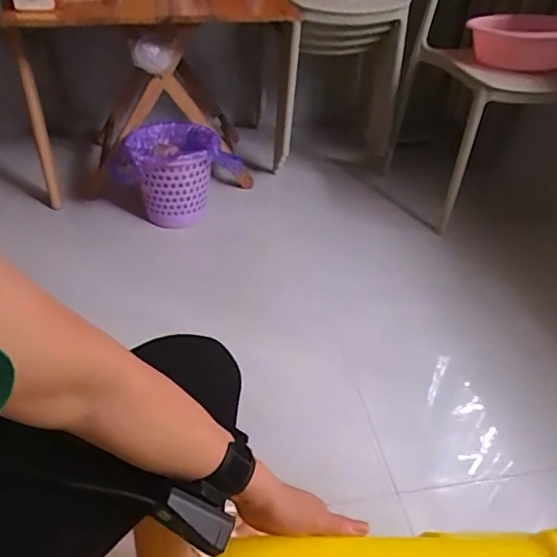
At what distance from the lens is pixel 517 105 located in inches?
54.29

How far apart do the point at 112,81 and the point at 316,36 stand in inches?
23.33

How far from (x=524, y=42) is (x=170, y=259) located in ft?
3.468

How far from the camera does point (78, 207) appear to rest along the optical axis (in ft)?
4.977

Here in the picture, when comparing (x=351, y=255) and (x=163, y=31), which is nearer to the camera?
(x=163, y=31)

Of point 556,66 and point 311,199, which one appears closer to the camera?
point 556,66

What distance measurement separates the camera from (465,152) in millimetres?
1582

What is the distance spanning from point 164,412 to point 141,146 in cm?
106.3

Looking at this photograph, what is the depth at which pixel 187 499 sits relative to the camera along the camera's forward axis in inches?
17.83

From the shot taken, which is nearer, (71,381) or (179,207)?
(71,381)

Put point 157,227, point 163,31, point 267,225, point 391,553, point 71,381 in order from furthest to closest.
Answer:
point 267,225, point 157,227, point 163,31, point 391,553, point 71,381

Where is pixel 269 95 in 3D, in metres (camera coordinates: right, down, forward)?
(-0.027, -0.552, 1.624)

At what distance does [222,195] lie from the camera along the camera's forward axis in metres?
1.615

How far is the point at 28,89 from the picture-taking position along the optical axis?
4.215 feet

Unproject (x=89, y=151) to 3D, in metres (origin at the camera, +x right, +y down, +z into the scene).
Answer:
(-0.614, -0.414, 1.751)

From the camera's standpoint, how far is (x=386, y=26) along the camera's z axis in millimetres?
1415

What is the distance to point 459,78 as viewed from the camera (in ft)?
4.598

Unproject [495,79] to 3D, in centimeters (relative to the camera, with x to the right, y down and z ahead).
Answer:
(52.4, -48.1, 130.2)

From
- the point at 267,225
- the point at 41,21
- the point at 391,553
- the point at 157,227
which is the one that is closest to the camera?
the point at 391,553

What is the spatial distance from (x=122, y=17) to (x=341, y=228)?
0.833 meters

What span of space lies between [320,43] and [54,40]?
31.43 inches

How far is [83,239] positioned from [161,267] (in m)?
0.229

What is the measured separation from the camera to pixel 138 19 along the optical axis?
1.230 m
